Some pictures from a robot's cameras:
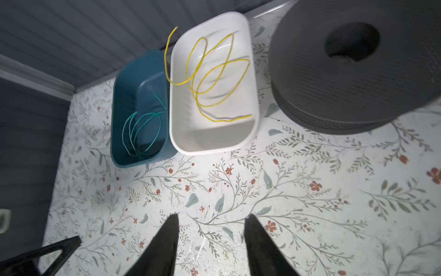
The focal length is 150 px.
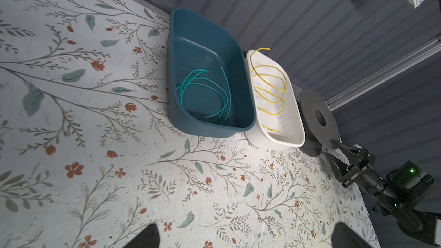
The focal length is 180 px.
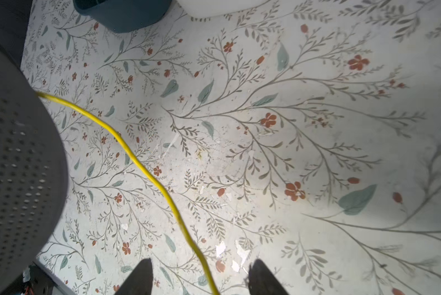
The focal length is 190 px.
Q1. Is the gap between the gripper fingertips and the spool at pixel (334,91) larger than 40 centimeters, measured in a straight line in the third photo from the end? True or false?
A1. False.

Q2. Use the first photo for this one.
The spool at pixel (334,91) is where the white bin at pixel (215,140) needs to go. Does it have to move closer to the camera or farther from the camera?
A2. Closer.

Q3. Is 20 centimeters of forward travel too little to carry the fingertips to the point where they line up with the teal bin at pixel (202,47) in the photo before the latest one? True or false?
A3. True.

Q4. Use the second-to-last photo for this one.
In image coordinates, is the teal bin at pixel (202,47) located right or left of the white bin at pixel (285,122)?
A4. Left.

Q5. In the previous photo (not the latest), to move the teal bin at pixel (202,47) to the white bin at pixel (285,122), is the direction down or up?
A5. Down.

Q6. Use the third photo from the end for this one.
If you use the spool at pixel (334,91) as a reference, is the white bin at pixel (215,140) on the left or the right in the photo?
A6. Left.

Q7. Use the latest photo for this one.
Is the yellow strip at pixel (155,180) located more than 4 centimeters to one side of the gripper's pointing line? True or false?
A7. True.

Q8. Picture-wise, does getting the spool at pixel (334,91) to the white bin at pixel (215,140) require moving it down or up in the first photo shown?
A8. Down.

